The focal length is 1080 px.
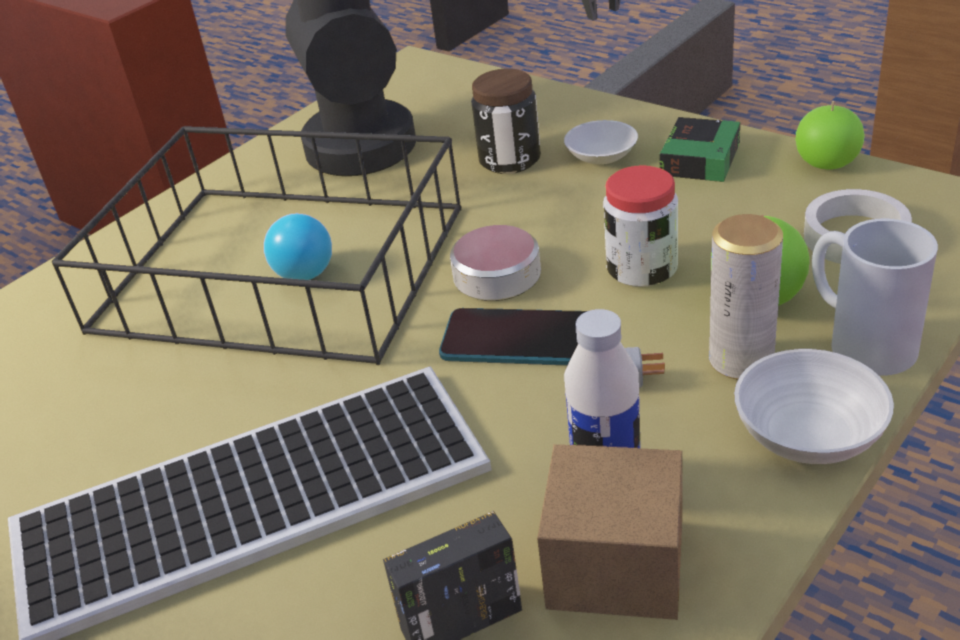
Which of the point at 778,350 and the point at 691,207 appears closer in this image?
the point at 778,350

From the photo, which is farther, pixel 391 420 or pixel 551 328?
pixel 551 328

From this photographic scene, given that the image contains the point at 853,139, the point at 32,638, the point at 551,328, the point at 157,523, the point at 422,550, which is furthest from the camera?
the point at 853,139

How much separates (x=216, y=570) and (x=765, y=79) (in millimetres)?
2607

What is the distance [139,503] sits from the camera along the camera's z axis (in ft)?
2.752

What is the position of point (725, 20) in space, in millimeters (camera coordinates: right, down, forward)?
(649, -792, 2864)

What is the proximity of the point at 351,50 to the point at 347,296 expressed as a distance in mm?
283

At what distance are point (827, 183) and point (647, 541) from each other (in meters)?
0.575

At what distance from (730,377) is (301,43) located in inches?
23.08

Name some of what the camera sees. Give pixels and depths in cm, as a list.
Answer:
- box (700, 148): 114.4 cm
- bowl (601, 141): 122.5 cm

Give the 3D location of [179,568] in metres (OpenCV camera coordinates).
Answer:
(-0.218, 0.180, 0.785)

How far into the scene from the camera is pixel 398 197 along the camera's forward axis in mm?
1188

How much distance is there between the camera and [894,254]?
88.4 centimetres

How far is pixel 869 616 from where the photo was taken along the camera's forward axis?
5.385 ft

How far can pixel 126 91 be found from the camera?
225.6 cm

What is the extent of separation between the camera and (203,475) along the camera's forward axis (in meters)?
0.855

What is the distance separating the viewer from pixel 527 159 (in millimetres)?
1190

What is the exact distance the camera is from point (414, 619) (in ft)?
2.279
